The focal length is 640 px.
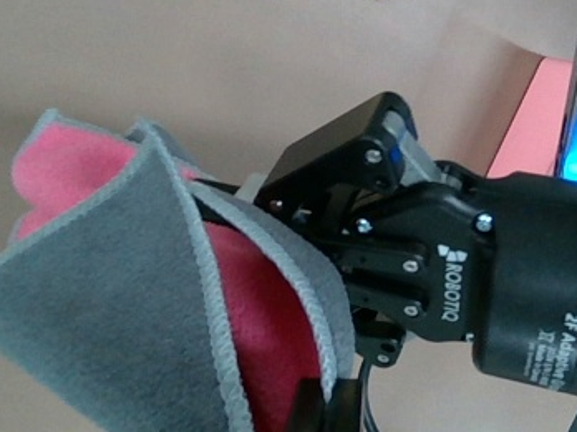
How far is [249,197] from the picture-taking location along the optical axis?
259 millimetres

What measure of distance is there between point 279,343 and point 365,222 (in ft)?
0.24

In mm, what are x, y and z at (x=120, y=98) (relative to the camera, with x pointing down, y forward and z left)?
(-97, 541, 136)

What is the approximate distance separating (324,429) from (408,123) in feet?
0.39

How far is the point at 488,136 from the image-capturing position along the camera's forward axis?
0.81 metres

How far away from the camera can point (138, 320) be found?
7.47 inches

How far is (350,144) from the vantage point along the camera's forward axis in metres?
0.22

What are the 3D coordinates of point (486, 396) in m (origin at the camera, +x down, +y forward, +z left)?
(0.309, 1.084, -0.339)

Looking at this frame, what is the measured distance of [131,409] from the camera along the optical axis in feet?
0.61

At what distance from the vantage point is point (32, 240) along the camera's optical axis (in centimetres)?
19.7

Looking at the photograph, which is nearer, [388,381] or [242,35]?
[242,35]

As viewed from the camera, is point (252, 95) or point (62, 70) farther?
point (252, 95)

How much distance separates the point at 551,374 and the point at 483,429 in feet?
3.26

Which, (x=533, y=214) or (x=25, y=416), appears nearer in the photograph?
(x=533, y=214)

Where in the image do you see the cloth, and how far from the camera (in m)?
(146, 300), 0.190 m

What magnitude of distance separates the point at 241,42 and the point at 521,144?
1.394 feet

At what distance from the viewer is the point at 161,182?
0.19m

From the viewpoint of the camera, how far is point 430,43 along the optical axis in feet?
2.27
